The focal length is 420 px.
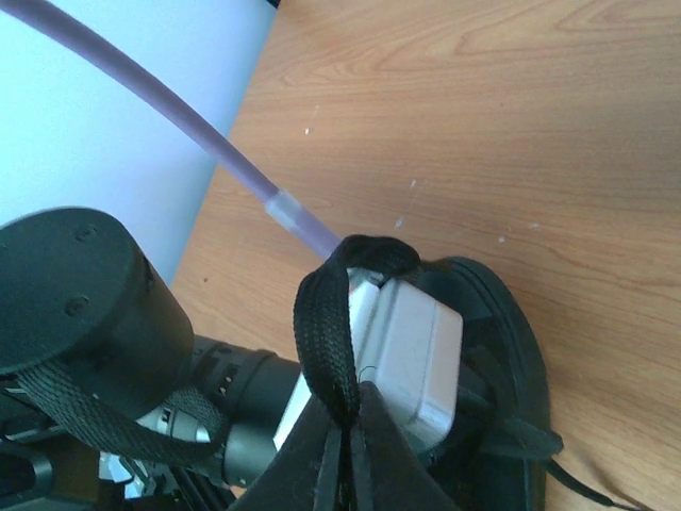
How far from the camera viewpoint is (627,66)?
281 mm

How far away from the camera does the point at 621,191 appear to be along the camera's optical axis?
262 mm

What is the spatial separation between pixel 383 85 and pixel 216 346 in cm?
36.3

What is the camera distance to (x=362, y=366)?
0.110m

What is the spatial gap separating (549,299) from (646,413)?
8.1cm

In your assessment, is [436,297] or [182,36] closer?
[436,297]

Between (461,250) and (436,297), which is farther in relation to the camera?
(461,250)

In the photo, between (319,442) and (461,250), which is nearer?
(319,442)

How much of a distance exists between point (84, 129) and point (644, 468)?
2.399 ft

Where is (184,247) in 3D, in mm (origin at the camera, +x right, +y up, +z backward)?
(-280, 13, -744)

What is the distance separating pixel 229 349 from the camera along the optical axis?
0.190 meters

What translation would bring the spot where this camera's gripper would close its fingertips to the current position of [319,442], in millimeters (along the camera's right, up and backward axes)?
(-5, 3, 28)

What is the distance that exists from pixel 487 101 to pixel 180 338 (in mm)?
318

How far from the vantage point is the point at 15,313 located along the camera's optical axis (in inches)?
4.57

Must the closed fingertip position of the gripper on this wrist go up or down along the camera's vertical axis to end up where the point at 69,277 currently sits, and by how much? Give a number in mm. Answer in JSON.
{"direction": "up", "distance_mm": 27}

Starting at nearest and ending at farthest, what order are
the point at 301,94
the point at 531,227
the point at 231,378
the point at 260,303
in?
the point at 231,378
the point at 531,227
the point at 260,303
the point at 301,94

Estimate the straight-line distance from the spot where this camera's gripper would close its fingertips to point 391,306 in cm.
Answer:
3.1

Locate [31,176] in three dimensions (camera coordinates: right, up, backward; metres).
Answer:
(-0.437, 0.111, -0.581)

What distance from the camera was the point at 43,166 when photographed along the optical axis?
58.8cm

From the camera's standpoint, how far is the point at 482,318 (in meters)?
0.262

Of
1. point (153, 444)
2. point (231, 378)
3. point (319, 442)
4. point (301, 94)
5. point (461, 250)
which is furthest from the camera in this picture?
point (301, 94)

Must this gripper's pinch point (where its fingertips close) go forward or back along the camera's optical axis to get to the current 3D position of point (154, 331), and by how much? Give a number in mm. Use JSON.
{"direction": "forward", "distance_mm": 36}

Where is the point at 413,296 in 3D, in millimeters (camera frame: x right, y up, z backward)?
(21, -12, -122)

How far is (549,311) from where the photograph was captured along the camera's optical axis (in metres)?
0.272

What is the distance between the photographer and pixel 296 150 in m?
0.538

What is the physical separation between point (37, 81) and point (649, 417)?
74.9 cm

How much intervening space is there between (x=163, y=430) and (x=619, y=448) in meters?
0.237
